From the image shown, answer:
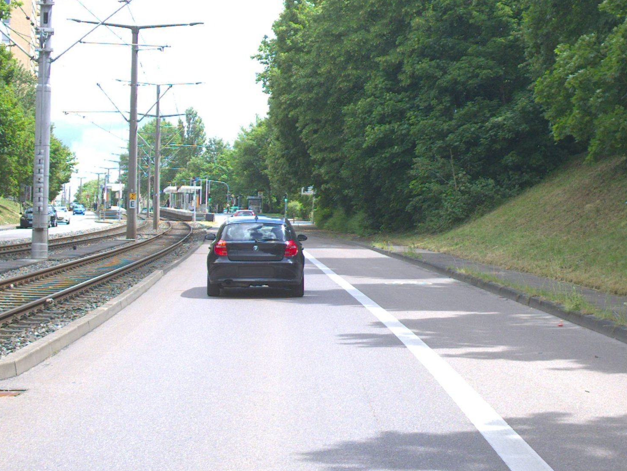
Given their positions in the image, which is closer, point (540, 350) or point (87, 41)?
point (540, 350)

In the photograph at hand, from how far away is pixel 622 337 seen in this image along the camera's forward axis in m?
17.6

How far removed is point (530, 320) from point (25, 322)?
6.88 metres

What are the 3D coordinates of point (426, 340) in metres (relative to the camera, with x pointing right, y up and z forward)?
(1.34, -1.24, 17.45)

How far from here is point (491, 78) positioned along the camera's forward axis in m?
59.5

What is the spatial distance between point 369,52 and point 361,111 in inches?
116

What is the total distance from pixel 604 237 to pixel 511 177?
78.0 ft

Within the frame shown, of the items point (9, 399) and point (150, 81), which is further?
point (150, 81)

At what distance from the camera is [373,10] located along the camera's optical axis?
67.3m

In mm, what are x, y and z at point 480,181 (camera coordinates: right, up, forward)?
(6708, 2131, 58870)

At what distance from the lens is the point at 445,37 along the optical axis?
62.3m

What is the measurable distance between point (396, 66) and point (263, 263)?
41549mm

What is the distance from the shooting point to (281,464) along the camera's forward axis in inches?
355

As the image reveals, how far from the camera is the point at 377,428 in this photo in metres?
10.5

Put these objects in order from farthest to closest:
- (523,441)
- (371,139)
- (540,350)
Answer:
(371,139)
(540,350)
(523,441)

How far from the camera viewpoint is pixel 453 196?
6054 cm

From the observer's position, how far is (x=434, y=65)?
6099 cm

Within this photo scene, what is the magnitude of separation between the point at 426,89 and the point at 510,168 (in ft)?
23.7

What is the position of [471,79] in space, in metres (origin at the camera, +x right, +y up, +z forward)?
(6.55, 6.41, 60.69)

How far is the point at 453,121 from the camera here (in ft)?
197

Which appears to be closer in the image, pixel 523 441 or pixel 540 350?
pixel 523 441

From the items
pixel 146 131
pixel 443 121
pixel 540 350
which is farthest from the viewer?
pixel 146 131

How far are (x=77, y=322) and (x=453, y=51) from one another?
4528cm
